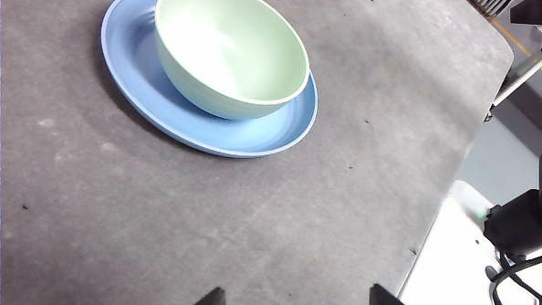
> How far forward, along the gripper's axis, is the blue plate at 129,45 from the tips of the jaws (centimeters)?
27.8 centimeters.
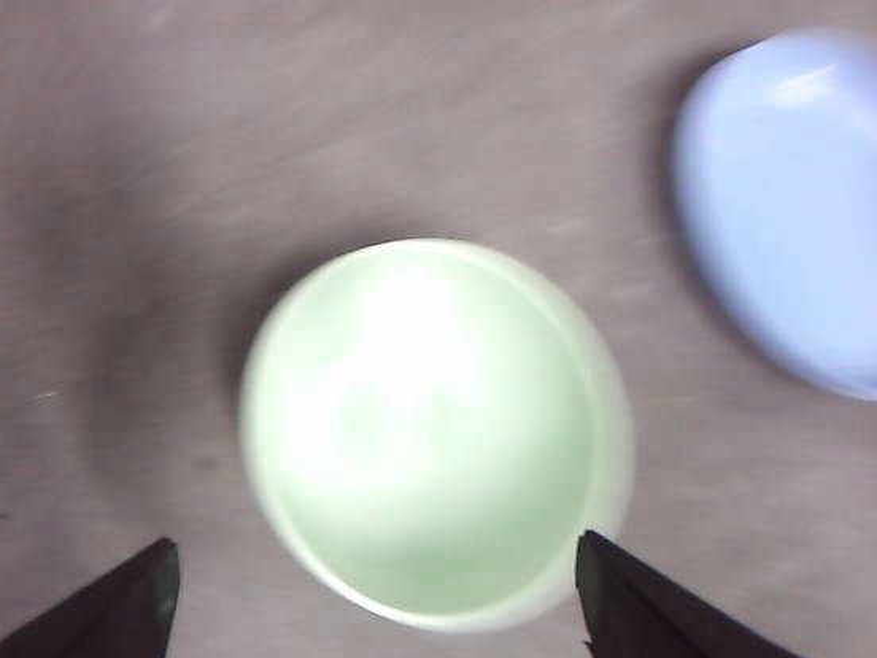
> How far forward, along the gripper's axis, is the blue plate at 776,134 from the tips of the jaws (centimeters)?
29.3 centimeters.
